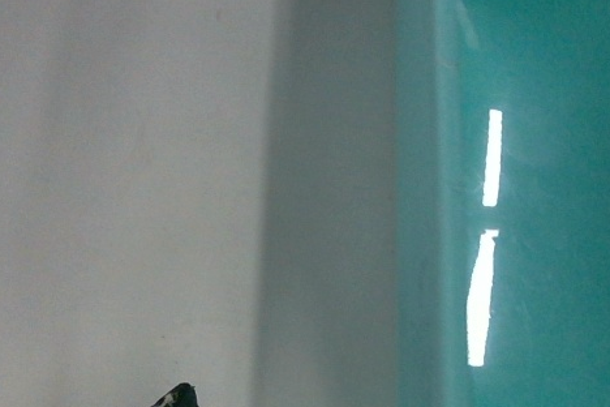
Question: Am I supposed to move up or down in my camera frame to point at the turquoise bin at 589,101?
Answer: up

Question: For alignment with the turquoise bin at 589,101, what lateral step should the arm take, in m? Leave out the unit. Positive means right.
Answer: +0.076

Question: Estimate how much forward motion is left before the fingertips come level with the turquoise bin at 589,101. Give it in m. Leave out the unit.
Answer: 0.134

